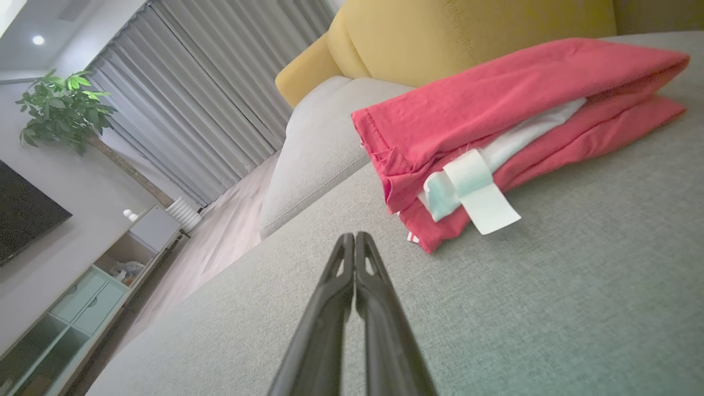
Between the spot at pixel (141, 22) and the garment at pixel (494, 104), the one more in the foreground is the garment at pixel (494, 104).
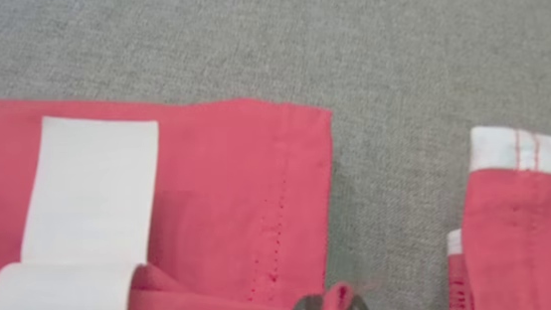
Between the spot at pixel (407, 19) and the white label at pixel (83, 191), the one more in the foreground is the white label at pixel (83, 191).
